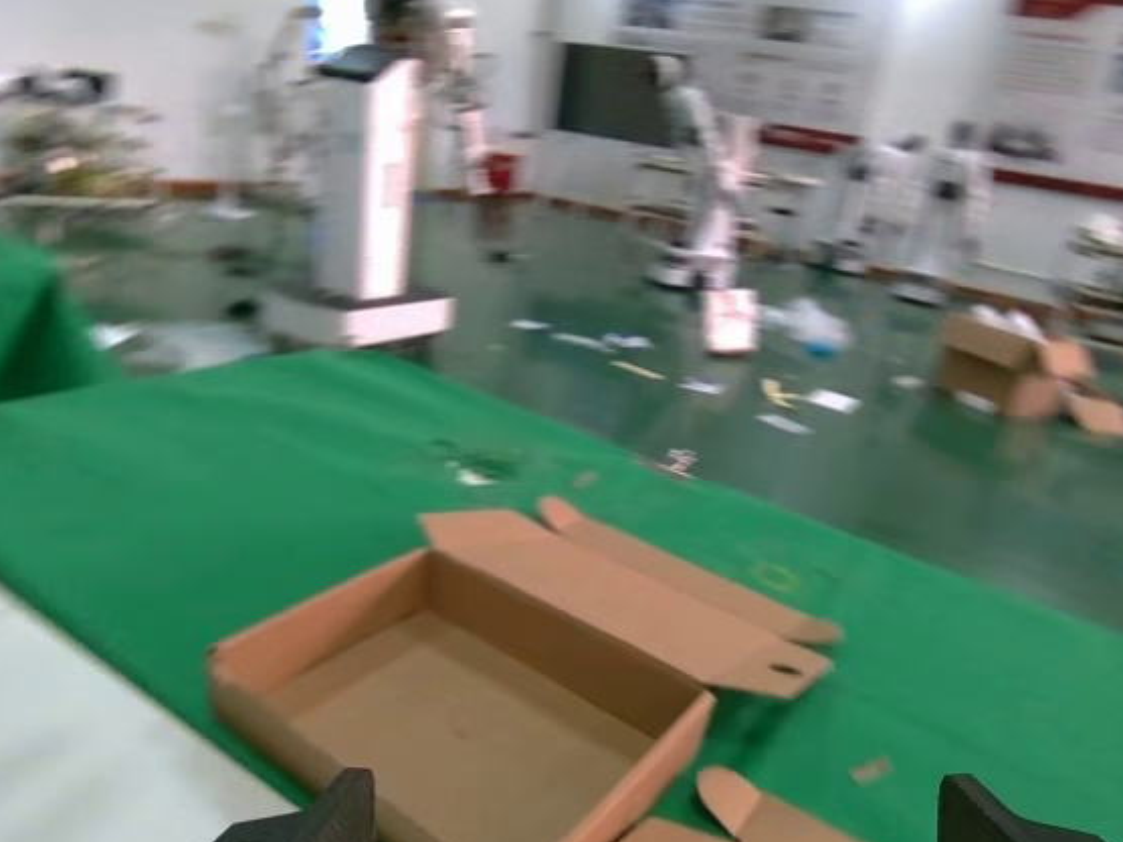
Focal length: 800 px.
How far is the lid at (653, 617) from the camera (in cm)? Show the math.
Actual size ≈ 32.1 cm
Edges: (429, 516), (806, 687)
Apparent size = √((806 - 429)² + (687 - 516)²) = 414 px
Depth = focal length × actual size / apparent size = 800 × 32.1 / 414 = 62.0 cm
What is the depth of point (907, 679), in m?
0.625
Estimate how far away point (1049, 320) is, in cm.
589.8
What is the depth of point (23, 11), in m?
4.709
